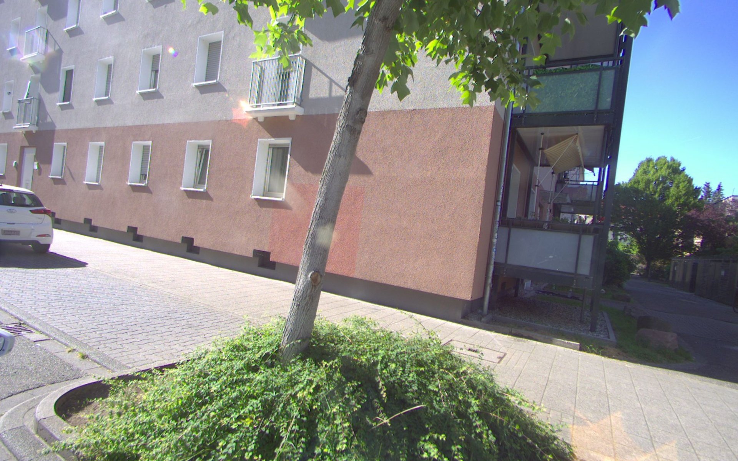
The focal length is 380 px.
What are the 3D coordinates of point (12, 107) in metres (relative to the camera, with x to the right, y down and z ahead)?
(-16.18, -5.80, 17.15)

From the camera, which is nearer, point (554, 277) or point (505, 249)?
point (554, 277)

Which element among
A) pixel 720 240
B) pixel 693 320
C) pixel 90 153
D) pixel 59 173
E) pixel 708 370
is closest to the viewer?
pixel 708 370

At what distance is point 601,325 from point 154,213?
39.1 ft

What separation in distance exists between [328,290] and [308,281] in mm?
587

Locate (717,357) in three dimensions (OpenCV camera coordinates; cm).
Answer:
(630, 203, 689)

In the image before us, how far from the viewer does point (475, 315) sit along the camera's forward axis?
7276 millimetres

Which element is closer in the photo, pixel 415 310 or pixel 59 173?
pixel 415 310

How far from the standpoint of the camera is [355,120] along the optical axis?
7.34ft

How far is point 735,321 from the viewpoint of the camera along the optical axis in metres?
12.4

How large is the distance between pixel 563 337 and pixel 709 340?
4857 millimetres

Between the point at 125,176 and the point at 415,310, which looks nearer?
the point at 415,310

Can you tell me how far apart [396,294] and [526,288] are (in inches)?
316

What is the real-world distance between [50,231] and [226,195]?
395 cm

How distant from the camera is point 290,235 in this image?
28.4 ft

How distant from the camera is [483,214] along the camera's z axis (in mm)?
6555

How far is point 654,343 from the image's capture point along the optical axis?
642cm

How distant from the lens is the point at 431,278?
22.6 feet

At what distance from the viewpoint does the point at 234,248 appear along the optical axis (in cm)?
952

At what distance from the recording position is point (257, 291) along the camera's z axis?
7.51 m

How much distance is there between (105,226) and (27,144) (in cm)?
759

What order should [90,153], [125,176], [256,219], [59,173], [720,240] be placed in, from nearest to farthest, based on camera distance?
[256,219] < [125,176] < [90,153] < [59,173] < [720,240]

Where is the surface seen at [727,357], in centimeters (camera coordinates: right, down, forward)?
(653, 206, 694)
